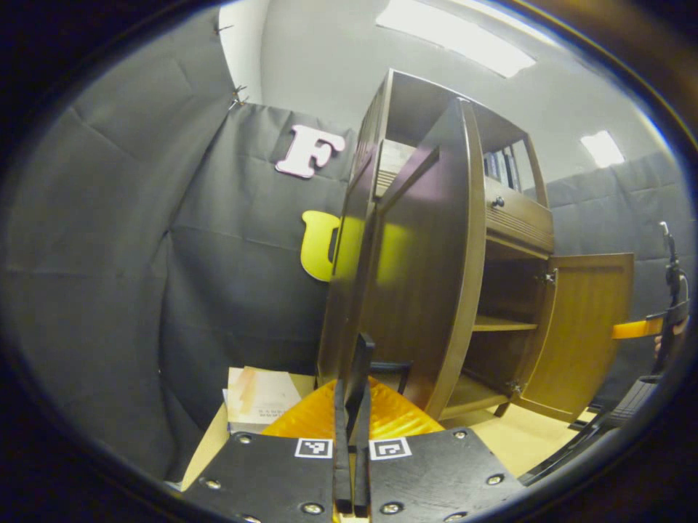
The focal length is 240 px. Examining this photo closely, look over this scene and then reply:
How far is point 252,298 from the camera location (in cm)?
79.9

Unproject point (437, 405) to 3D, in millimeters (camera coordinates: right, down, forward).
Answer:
(65, 120, 131)

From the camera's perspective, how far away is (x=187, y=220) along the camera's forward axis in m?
0.691

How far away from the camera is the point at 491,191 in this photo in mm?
463

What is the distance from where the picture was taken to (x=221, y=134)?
30.22 inches

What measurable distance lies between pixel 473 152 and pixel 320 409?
22.8 centimetres

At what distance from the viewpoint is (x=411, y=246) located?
0.809 feet

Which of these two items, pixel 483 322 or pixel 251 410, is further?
pixel 483 322

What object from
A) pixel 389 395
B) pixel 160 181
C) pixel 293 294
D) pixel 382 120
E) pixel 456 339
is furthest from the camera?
pixel 293 294

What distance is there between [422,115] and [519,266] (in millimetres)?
718

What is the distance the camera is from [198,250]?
712 mm

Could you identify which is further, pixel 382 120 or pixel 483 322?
pixel 483 322

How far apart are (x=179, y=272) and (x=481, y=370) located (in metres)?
1.176

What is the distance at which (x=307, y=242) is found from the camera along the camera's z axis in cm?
90.6

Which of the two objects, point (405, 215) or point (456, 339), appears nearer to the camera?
point (456, 339)

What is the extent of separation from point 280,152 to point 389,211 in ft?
2.657

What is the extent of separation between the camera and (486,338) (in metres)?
0.710

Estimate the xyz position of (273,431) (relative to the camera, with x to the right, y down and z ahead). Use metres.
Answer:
(-0.032, 0.082, 0.069)

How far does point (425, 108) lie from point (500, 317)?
88.4cm

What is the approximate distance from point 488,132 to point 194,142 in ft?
3.751

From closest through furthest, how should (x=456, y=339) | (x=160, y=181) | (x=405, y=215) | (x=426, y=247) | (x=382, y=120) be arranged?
(x=456, y=339), (x=426, y=247), (x=405, y=215), (x=382, y=120), (x=160, y=181)

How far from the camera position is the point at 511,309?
0.626 metres

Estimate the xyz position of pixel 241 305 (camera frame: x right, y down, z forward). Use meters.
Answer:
(-0.396, 0.183, 0.779)
